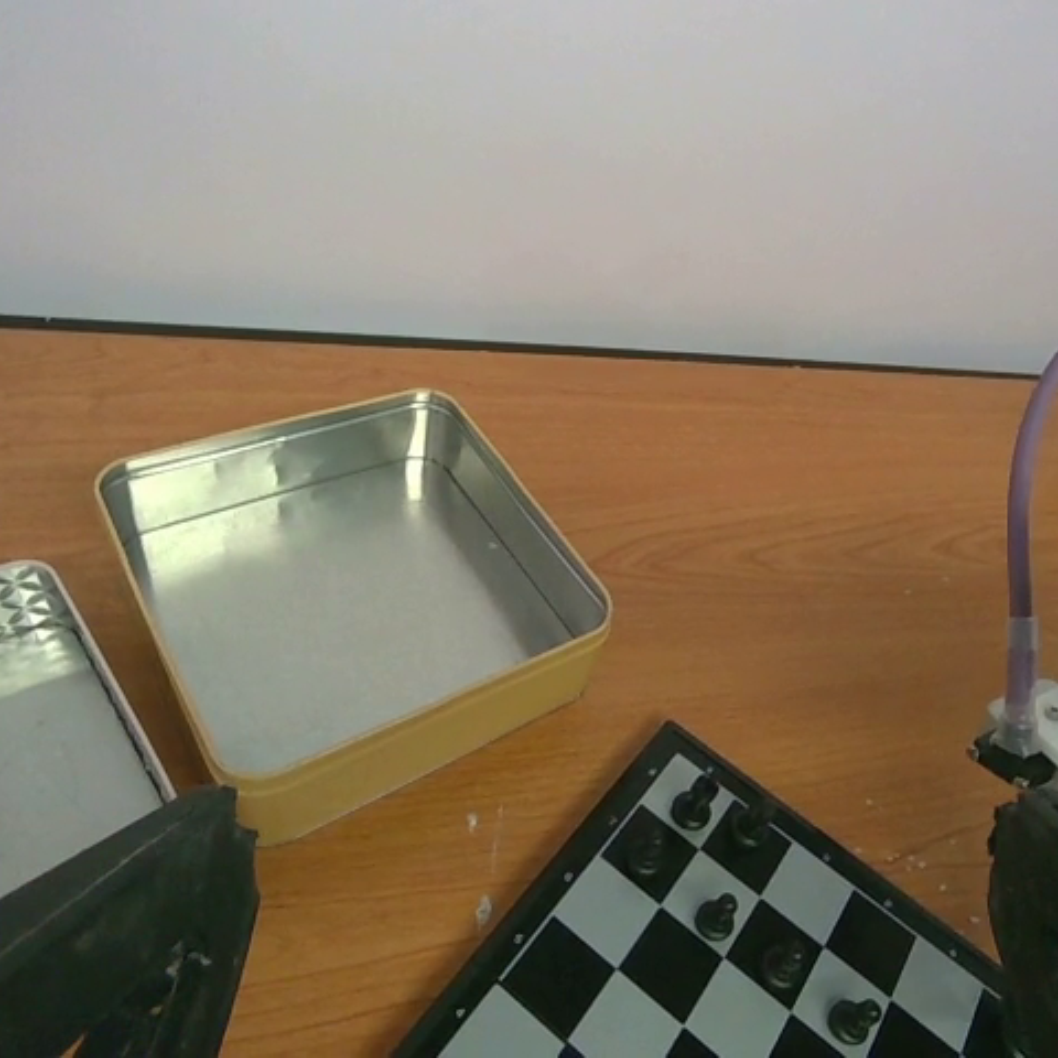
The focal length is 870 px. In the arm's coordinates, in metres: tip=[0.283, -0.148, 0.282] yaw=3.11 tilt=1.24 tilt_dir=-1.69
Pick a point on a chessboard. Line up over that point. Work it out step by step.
Chessboard: pixel (651, 893)
Spot straight below the gripper: below the image
Gap right in the image ~ -0.004 m
Gap up in the image ~ -0.014 m, after correcting for the viewing angle (in raw pixels, the point is above the landing spot)
Image right, in the arm's axes = (cos(yaw), sin(yaw)) = (cos(3.11), sin(3.11)) = (-1.000, 0.032)
Image up, in the arm's axes = (-sin(yaw), cos(yaw)) = (-0.032, -1.000)
Move = gap right * image right + gap up * image up = -0.004 * (-1.000, 0.032) + (-0.014) * (-0.032, -1.000) = (0.004, 0.014) m
Goal = tip + move = (0.283, -0.148) + (0.004, 0.014) = (0.287, -0.134) m
Distance to move = sqrt(0.004**2 + 0.014**2) = 0.015 m
Lined up to begin with (within 0.02 m)? 0.015 < 0.02, so yes
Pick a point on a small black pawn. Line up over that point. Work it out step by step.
Small black pawn: pixel (691, 810)
Spot straight below the gripper: below the image
Gap right in the image ~ 0.092 m
Gap up in the image ~ 0.141 m
Image right, in the arm's axes = (cos(yaw), sin(yaw)) = (cos(3.11), sin(3.11)) = (-1.000, 0.032)
Image up, in the arm's axes = (-sin(yaw), cos(yaw)) = (-0.032, -1.000)
Move = gap right * image right + gap up * image up = 0.092 * (-1.000, 0.032) + 0.141 * (-0.032, -1.000) = (-0.097, -0.138) m
Goal = tip + move = (0.283, -0.148) + (-0.097, -0.138) = (0.186, -0.286) m
Distance to move = sqrt((-0.097)**2 + (-0.138)**2) = 0.169 m
Lined up to begin with (within 0.02 m)? 0.169 >= 0.02, so no
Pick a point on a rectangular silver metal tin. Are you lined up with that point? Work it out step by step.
Rectangular silver metal tin: pixel (342, 567)
Spot straight below the gripper: below the image
Gap right in the image ~ -0.084 m
Gap up in the image ~ 0.263 m
Image right, in the arm's axes = (cos(yaw), sin(yaw)) = (cos(3.11), sin(3.11)) = (-1.000, 0.032)
Image up, in the arm's axes = (-sin(yaw), cos(yaw)) = (-0.032, -1.000)
Move = gap right * image right + gap up * image up = -0.084 * (-1.000, 0.032) + 0.263 * (-0.032, -1.000) = (0.076, -0.266) m
Goal = tip + move = (0.283, -0.148) + (0.076, -0.266) = (0.359, -0.414) m
Distance to move = sqrt(0.076**2 + (-0.266)**2) = 0.277 m
Lined up (within 0.02 m)? 0.277 >= 0.02, so no
